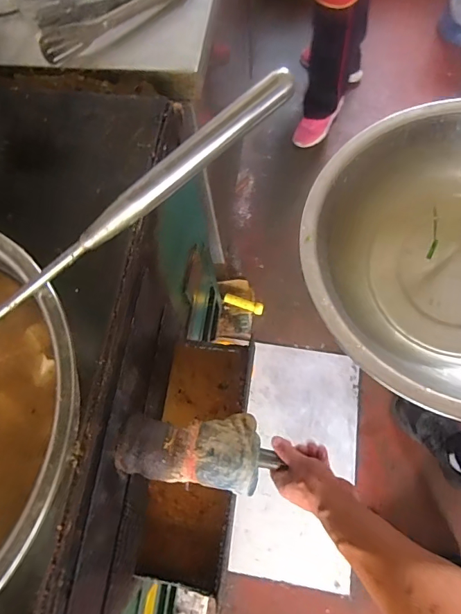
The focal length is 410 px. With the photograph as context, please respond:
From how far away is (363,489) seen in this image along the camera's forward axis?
1.228m

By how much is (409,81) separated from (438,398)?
5.550 feet

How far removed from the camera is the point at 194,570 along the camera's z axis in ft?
1.893

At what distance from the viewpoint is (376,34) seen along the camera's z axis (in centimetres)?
160.0

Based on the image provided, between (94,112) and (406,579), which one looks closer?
(406,579)

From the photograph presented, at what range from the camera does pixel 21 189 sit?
42.4 cm

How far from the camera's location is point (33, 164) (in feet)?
1.418

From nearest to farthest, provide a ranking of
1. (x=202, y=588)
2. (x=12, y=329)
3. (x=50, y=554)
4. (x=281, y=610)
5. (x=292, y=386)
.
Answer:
(x=12, y=329)
(x=50, y=554)
(x=202, y=588)
(x=281, y=610)
(x=292, y=386)

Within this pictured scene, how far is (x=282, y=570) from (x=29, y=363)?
1.091 m

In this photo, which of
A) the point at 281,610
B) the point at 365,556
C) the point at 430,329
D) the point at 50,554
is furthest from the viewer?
the point at 281,610

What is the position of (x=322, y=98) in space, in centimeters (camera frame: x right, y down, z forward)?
(35.0, -80.9, 153.6)

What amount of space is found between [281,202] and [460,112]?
1.051 meters

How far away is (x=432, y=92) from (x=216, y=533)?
1779 mm

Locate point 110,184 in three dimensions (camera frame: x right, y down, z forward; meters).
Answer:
(-0.124, -0.129, 0.417)

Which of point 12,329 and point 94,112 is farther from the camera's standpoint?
point 94,112

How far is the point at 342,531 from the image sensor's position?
0.462 meters

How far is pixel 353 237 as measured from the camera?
18.73 inches

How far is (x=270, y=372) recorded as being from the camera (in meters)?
1.302

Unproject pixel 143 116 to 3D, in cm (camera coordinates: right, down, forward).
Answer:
(-9.6, -21.4, 44.2)

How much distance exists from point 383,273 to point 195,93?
33.3cm

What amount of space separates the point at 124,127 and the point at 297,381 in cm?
101.3

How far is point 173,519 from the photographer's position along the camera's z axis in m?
0.603

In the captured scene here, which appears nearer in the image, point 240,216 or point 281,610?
point 281,610
